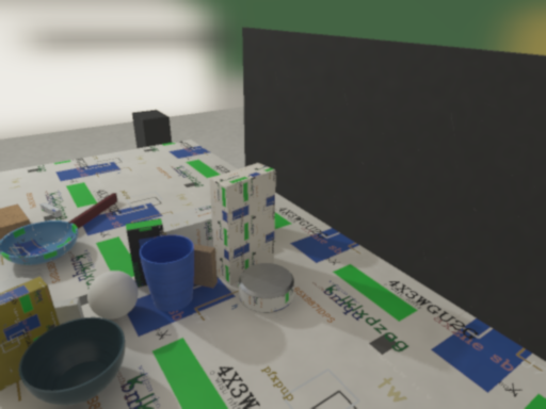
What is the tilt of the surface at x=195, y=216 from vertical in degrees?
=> 89 deg
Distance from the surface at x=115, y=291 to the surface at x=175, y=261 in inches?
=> 3.5 inches
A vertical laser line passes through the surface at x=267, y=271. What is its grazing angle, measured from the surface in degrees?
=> 90 deg
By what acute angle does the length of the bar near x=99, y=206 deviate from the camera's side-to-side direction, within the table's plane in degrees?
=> 74 deg
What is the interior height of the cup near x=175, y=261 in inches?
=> 3.3 inches
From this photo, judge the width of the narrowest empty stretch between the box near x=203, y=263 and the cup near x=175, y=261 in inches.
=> 0.2 inches
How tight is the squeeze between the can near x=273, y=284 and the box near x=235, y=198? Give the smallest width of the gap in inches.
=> 0.6 inches
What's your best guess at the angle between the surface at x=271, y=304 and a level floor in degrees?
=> 90 deg
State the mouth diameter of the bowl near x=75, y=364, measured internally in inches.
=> 4.1 inches
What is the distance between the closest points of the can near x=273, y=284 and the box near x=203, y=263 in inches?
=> 1.7 inches
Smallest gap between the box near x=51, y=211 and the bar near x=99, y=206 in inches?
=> 2.4 inches
